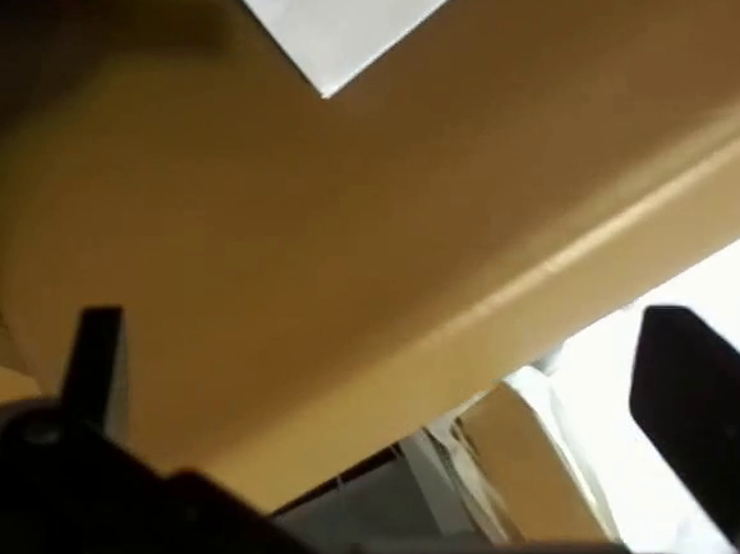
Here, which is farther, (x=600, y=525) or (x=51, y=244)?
(x=600, y=525)

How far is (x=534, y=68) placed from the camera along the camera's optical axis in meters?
0.533

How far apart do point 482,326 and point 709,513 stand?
411 millimetres

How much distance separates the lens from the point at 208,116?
58.1 centimetres

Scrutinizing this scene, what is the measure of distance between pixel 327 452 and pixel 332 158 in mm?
190

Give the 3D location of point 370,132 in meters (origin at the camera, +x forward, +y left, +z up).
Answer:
(0.552, 0.001, 0.085)

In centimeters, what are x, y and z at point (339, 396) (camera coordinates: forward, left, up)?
(56.4, 1.9, -7.1)

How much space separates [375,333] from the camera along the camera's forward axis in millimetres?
547

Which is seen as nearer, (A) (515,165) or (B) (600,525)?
(A) (515,165)

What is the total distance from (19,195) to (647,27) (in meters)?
0.407

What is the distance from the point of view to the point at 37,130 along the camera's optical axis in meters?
0.623

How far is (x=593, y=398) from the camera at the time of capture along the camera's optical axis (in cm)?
94.1

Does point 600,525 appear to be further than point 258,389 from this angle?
Yes

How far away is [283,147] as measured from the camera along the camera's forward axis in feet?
1.857

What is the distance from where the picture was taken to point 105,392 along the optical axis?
12.4cm

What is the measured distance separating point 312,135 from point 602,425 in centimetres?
50.6

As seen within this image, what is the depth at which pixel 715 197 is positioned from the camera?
1.797 ft

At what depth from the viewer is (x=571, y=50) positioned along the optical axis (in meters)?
0.530

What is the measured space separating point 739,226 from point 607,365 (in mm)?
374

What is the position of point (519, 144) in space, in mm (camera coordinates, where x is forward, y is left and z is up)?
(533, -80, 73)

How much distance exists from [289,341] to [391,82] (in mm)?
163
